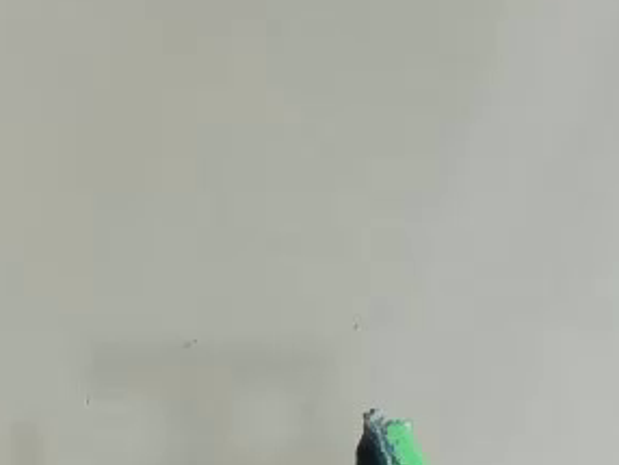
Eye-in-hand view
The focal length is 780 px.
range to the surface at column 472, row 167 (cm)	31.5
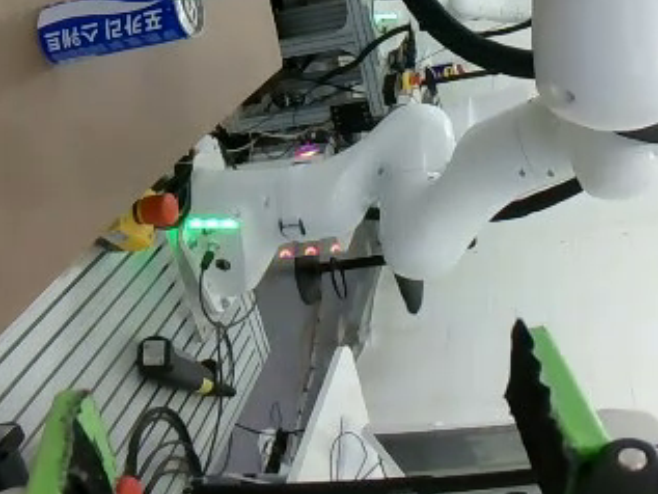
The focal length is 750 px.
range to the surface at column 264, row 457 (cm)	118.9
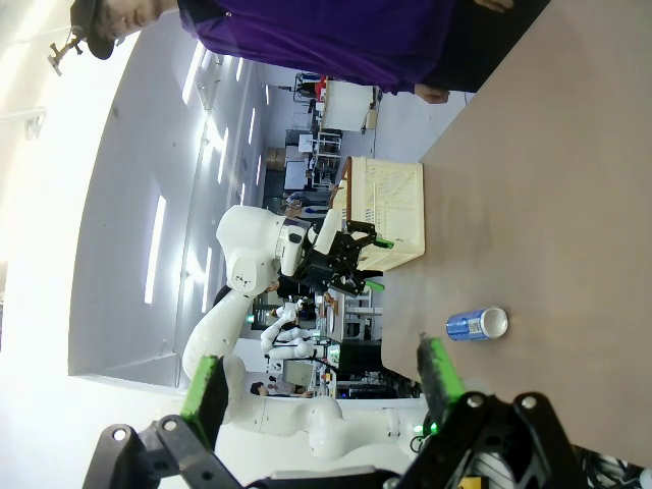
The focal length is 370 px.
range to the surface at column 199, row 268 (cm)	421.3
